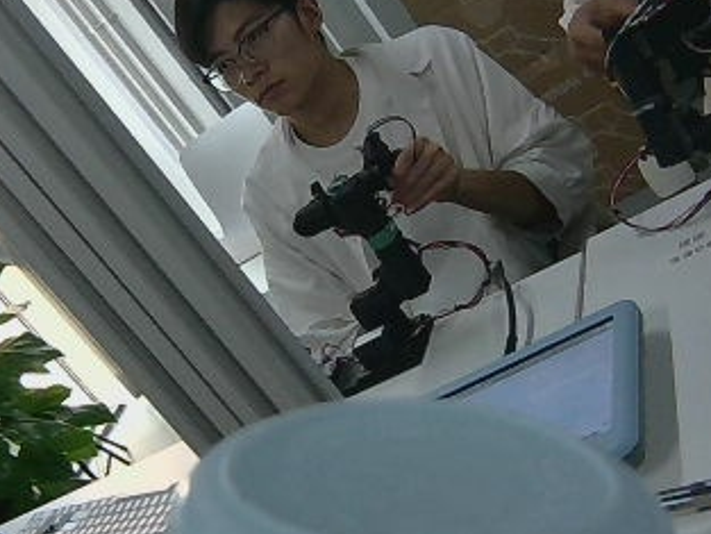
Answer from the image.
pixel [509, 480] depth (from camera) = 4.8 inches
pixel [10, 530] vs pixel [366, 198] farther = Pixel [10, 530]
depth at pixel [116, 164] = 15.5 inches
foreground pick, pixel [671, 98] vs pixel [310, 253] = Pixel [671, 98]
depth at pixel [26, 137] = 15.3 inches
Distance (pixel [116, 164], pixel [671, 98]) = 31.1 inches
d(pixel [509, 480], pixel [366, 198]) = 42.3 inches
